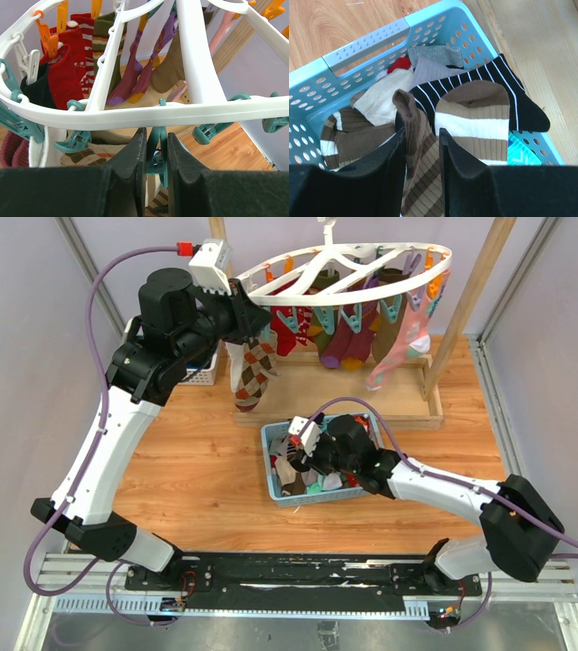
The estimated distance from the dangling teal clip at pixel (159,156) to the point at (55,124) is 74 mm.
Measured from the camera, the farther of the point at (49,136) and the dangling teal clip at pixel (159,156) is the point at (49,136).
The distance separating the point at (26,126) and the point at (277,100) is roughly 185 mm.
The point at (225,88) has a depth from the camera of 878 mm.
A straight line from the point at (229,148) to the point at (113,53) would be 671 mm long.
